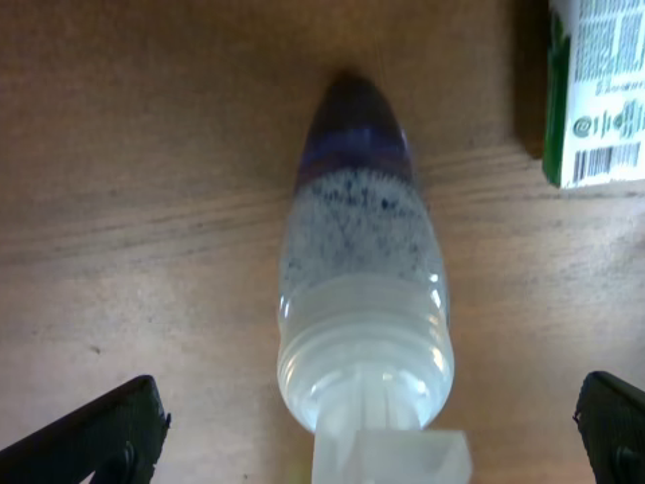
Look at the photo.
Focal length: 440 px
Q: Does a leftward nudge carry the soap box at pixel column 633, row 46 away from the centre or toward the centre of the image?
A: Toward the centre.
Q: To make the centring error on the soap box at pixel column 633, row 46 worse, should the camera be rotated right or left?
A: Left.
